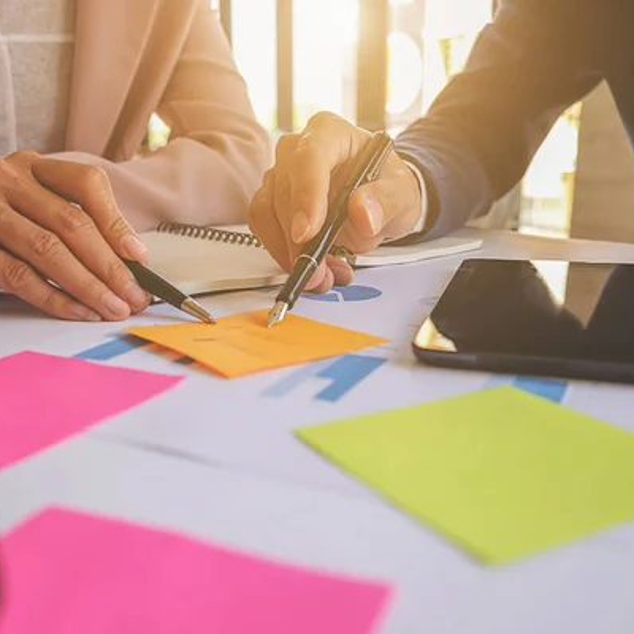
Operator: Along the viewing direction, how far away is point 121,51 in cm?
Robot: 78.3 centimetres
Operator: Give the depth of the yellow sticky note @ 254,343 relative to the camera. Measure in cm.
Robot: 42.5 centimetres
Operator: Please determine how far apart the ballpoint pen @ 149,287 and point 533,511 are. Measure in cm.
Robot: 22.3 centimetres
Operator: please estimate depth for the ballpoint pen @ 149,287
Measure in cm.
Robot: 46.9 centimetres
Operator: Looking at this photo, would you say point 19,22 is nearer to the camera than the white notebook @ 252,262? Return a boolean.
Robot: False
